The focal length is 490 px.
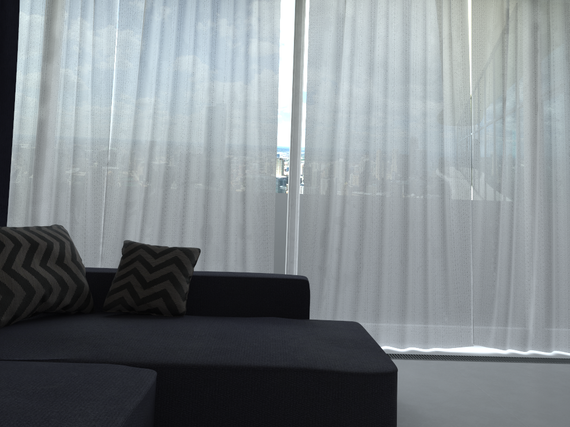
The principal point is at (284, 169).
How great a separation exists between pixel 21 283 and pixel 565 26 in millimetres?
3593

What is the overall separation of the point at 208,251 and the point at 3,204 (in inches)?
52.6

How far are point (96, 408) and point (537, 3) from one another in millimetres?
3507

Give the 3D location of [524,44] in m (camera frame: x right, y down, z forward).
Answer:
(1.65, -0.87, 3.39)

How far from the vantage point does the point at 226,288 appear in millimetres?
2548

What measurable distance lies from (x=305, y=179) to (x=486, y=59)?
4.87 ft

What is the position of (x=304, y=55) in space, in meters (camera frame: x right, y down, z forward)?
(0.14, -0.82, 3.52)

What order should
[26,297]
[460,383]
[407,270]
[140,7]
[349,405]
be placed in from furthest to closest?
1. [140,7]
2. [407,270]
3. [460,383]
4. [26,297]
5. [349,405]

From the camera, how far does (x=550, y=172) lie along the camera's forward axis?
327cm

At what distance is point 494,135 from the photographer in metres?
3.28

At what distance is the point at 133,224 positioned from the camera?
322cm

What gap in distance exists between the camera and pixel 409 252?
3184 millimetres

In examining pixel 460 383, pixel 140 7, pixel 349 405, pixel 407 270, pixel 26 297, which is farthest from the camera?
pixel 140 7

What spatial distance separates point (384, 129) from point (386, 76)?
1.18ft

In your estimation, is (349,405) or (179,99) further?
(179,99)

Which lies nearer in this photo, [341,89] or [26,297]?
[26,297]

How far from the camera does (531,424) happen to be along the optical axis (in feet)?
6.67

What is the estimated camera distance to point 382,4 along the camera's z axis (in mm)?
3371

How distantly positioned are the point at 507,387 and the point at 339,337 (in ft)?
3.38

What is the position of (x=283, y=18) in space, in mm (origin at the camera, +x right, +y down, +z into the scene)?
(-10, -1075, 3483)

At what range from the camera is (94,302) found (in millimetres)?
2516

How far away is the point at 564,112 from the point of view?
3315mm

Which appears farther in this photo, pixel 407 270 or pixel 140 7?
pixel 140 7
